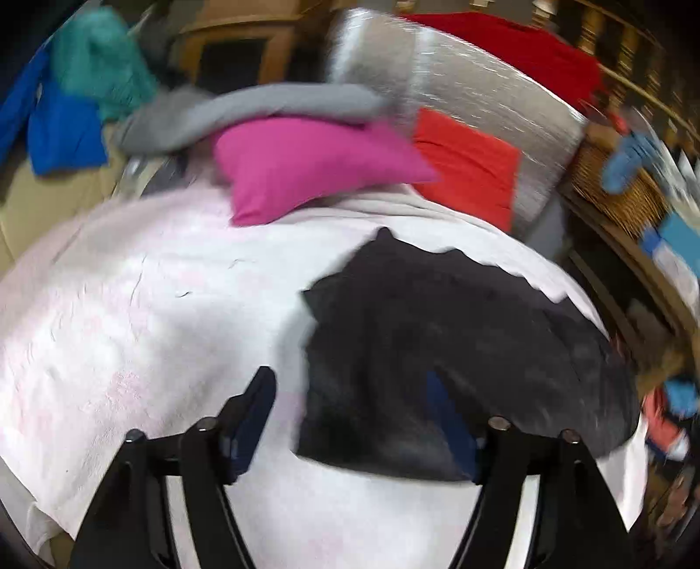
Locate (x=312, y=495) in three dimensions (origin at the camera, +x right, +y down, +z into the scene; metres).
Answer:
(-0.026, 0.135, 0.149)

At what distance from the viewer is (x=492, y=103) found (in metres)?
0.670

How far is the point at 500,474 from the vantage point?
5.0 cm

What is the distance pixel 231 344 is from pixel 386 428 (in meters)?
0.149

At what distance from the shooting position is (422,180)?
0.477 meters

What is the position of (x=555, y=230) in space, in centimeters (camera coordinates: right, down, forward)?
(92.6, -31.8, 91.8)

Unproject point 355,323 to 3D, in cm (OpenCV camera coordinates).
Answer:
(0.4, 1.6, 19.5)

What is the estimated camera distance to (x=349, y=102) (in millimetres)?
343

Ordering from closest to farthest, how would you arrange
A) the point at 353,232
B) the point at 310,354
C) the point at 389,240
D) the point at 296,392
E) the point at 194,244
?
the point at 310,354 < the point at 296,392 < the point at 194,244 < the point at 389,240 < the point at 353,232

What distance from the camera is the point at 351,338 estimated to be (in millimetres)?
182

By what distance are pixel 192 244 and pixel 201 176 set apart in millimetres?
273

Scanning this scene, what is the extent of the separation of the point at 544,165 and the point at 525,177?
106 mm

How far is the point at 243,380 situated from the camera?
0.197 metres

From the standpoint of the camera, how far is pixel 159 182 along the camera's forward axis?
0.372 meters

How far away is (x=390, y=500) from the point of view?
0.157m

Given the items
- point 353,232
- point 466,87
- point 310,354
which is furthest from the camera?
point 466,87

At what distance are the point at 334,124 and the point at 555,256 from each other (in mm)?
1169

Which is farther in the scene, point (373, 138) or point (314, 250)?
point (373, 138)

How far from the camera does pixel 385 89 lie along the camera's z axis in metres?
0.727

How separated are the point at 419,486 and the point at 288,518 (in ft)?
0.335

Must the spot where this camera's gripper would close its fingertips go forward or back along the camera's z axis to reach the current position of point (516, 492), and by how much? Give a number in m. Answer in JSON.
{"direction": "back", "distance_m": 0.088}

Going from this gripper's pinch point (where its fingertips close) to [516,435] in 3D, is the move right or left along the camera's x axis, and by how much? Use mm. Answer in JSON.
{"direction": "right", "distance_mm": 51}

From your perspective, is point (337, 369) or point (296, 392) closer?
point (337, 369)

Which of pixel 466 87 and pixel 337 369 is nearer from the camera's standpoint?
pixel 337 369

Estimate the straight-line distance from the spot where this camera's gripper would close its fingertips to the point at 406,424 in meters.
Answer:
0.056

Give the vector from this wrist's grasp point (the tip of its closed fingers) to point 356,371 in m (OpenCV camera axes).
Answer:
(0.004, 0.010, 0.033)

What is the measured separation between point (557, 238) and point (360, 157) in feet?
3.573
